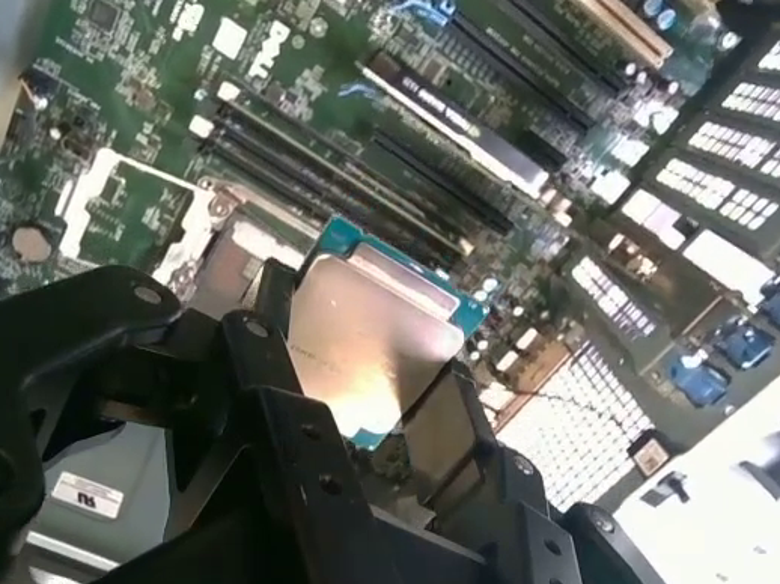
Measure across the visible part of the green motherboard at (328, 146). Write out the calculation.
True size ≈ 33.0 cm
Endpoints: (5, 146), (648, 146)
Size in the image = 648 - 5 = 643 px
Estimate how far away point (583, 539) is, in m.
0.107
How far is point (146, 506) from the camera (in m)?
0.289
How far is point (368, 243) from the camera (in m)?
0.132
